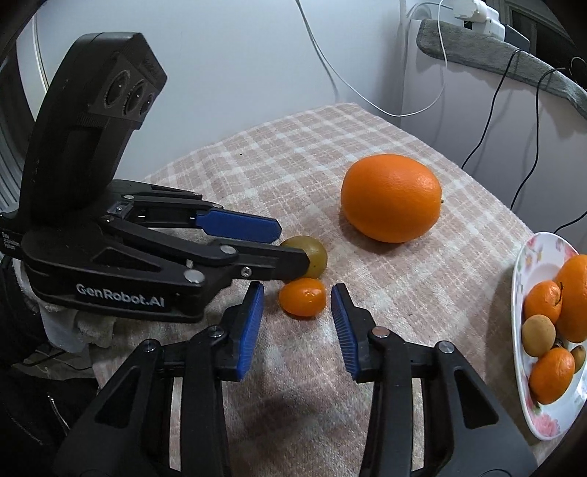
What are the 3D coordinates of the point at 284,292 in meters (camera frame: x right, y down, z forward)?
(-0.006, 0.035, 0.128)

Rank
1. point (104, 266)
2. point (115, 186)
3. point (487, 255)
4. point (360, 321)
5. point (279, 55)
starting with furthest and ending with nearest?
point (279, 55) → point (487, 255) → point (115, 186) → point (360, 321) → point (104, 266)

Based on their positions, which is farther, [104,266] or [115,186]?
[115,186]

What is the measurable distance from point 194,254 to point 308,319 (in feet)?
0.268

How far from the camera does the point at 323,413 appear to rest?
92mm

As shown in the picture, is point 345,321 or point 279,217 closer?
point 345,321

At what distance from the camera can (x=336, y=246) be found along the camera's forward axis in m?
0.166

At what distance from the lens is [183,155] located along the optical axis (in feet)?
0.971

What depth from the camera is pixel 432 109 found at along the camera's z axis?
35.5 cm

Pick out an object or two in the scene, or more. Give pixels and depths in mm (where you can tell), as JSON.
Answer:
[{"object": "small mandarin", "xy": [302, 296], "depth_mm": 123}, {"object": "plate", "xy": [528, 371]}]

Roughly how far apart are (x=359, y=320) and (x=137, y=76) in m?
0.147

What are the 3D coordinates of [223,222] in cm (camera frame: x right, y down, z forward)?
(-4.7, -0.6, 14.3)

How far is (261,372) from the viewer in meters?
0.111

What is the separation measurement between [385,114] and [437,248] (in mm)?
407

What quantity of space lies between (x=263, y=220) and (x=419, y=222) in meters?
0.104

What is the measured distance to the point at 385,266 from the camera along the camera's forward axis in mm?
151

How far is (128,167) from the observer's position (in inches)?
10.31

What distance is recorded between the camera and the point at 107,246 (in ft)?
0.198
